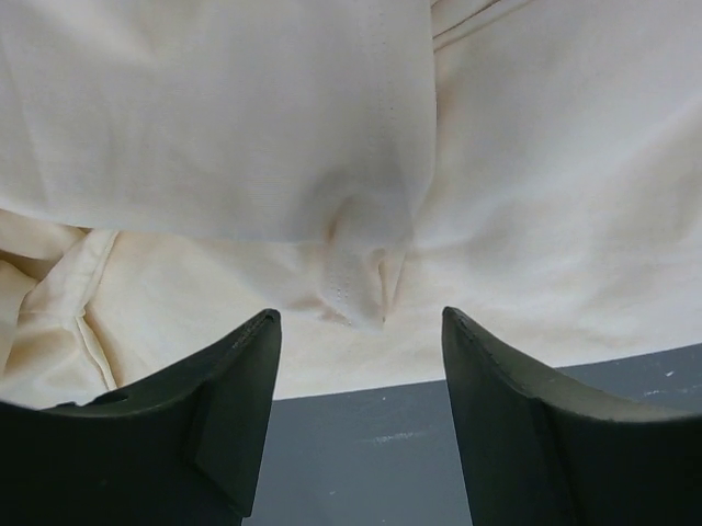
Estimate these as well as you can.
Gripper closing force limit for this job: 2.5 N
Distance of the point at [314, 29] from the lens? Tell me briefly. The camera sees the point at [314, 29] at a depth of 5.1 inches.
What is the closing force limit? 2.5 N
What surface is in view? It is a flat grey surface with a few light scuffs.
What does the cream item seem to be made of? It seems to be made of thin woven fabric.
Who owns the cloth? The photo can't show who owns it, so I can't tell.
